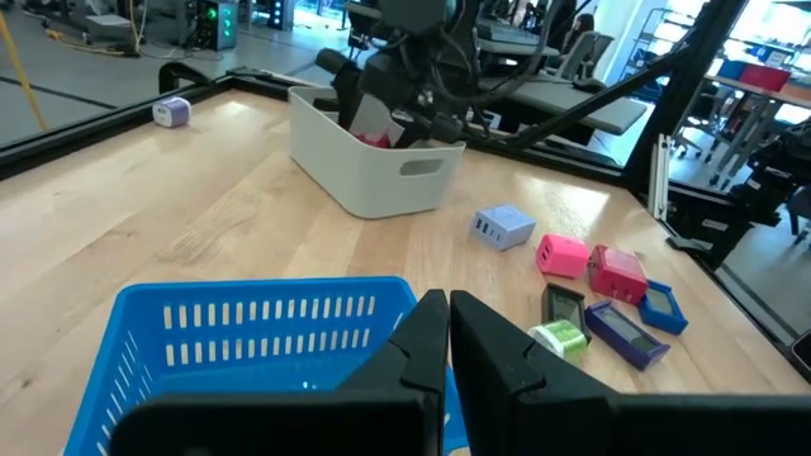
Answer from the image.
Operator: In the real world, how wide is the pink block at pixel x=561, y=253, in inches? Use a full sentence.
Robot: Side to side, the width of the pink block at pixel x=561, y=253 is about 2.0 in.
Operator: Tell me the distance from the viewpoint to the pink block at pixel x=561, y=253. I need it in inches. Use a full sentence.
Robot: Looking through the camera, the pink block at pixel x=561, y=253 is about 16.0 in away.
